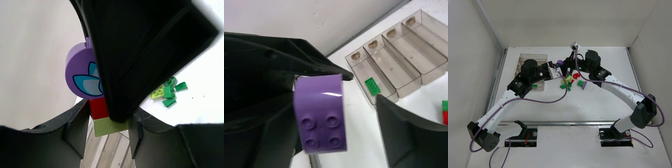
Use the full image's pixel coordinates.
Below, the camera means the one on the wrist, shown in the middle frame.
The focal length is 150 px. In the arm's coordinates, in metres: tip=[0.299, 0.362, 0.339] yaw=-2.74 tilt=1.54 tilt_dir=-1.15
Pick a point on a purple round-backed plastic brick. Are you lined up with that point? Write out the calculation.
Purple round-backed plastic brick: pixel (319, 113)
Where the gripper would land if lowered straight down: (393, 156)
Error right in the picture ≈ 0.006 m (measured in the arm's xy plane; from this camera angle, the point appears left of the landing spot)
Error up in the picture ≈ -0.035 m (measured in the arm's xy plane; from this camera angle, the point appears above the landing spot)
Picture right, in the arm's axes = (cos(yaw), sin(yaw)) = (cos(-2.74), sin(-2.74)) = (-0.920, -0.391)
Picture up, in the arm's axes = (-sin(yaw), cos(yaw)) = (0.391, -0.920)
Move = error right × picture right + error up × picture up = 0.006 × (-0.920, -0.391) + (-0.035) × (0.391, -0.920) = (-0.019, 0.030) m
Goal = tip + move = (0.299, 0.362) + (-0.019, 0.030) = (0.280, 0.392) m
Distance to move = √((-0.019)² + 0.030²) = 0.036 m
Lined up (within 0.02 m)? 0.036 ≥ 0.02, so no
